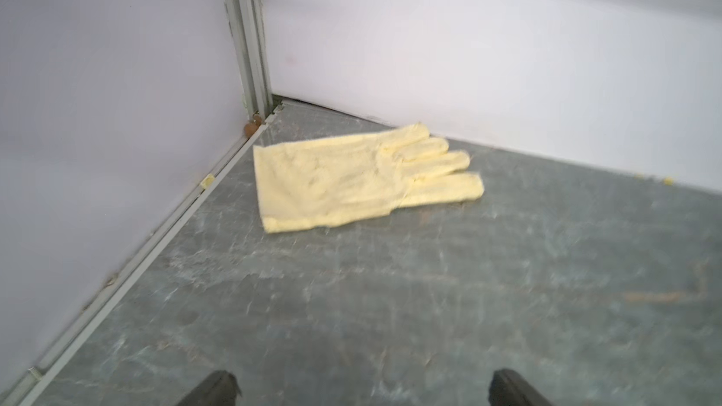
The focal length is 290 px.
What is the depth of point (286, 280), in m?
0.25
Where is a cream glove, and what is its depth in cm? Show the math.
Location: (329, 182)
Edge pixels: (258, 191), (469, 162)
Apparent size = √((469 − 258)² + (191 − 162)²) = 213 px
True size ≈ 24.3 cm
Depth = focal length × true size / apparent size = 290 × 24.3 / 213 = 33.1 cm
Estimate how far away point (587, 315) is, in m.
0.25
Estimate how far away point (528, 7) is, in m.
0.32
